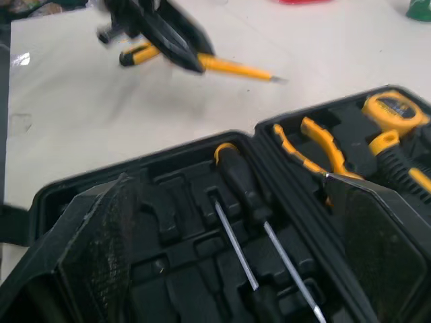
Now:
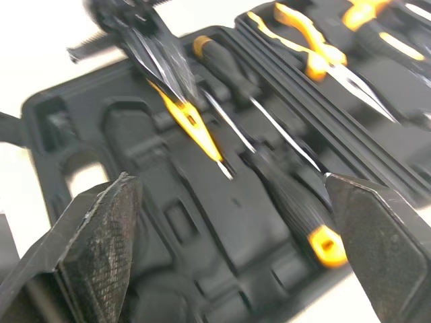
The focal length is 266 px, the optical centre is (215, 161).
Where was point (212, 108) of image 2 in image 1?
[220, 223]
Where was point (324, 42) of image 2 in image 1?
[344, 163]
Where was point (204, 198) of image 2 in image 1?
out of view
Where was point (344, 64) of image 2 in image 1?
hidden
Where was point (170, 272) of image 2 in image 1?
out of view
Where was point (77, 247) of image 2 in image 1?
on the gripper
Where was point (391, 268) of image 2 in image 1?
on the gripper
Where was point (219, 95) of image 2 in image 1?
[229, 209]
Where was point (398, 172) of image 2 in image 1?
out of view
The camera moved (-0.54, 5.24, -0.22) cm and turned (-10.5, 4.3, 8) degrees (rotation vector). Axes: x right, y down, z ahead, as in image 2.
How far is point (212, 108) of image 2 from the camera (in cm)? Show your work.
Same point in image 1: (220, 223)
Lens distortion: small
Corrected for the turn = (220, 223) rotated by (10.5, -4.3, -8) degrees = (205, 173)
Parallax in y = 173 - 108 = 65 px
Pixels from centre = 173 - 161 = 12 px
Depth = (focal length · move down - pixels from centre · move ahead) / parallax = (266 · 5.24 - 12 · (-0.22)) / 65 = (1393.84 - (-2.64)) / 65 = 1396.48 / 65 = 21.5 cm
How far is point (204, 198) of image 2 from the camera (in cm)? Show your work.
Same point in image 1: out of view, so can't triangulate
Depth by eye ≈ 16.9 cm
